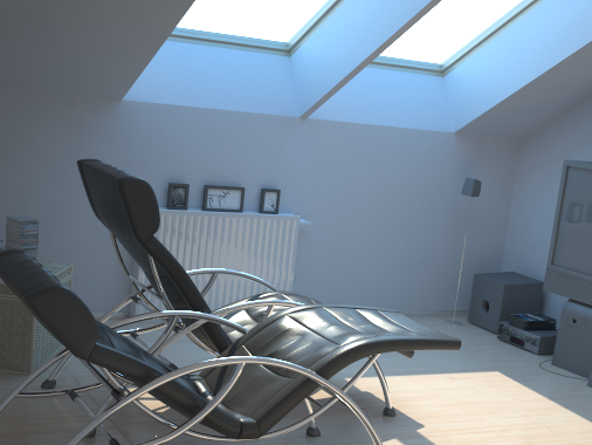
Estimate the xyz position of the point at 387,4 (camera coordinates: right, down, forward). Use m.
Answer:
(0.58, -1.37, 6.65)

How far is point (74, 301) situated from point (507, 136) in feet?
17.7

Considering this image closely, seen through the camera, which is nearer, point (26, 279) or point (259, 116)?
point (26, 279)

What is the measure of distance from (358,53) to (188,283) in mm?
2477

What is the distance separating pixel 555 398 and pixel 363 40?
2634 millimetres

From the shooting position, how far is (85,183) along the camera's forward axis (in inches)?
216

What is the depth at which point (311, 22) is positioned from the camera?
751 cm

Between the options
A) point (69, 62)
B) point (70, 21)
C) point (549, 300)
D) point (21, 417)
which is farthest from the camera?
point (549, 300)

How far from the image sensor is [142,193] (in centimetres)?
493

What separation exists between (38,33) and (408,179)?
322 centimetres

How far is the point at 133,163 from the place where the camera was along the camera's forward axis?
718cm

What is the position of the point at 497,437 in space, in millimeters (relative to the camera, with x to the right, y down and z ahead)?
(1108, 1177, 5575)

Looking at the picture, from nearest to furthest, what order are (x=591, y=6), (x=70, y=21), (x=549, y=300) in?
(x=70, y=21) < (x=591, y=6) < (x=549, y=300)

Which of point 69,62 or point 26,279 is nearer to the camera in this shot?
point 26,279

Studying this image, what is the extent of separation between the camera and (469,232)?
28.1 ft

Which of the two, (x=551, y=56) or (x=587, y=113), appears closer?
(x=551, y=56)

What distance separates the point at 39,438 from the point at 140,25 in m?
2.50

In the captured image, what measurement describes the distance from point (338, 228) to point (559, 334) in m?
1.87

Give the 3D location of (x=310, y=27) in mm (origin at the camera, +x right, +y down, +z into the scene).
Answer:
(110, -1377, 7530)

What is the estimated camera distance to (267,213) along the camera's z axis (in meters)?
7.64

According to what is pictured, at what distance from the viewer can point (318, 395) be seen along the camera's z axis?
6.01 metres

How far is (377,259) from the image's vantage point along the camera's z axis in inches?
323

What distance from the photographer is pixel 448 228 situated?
27.7 ft
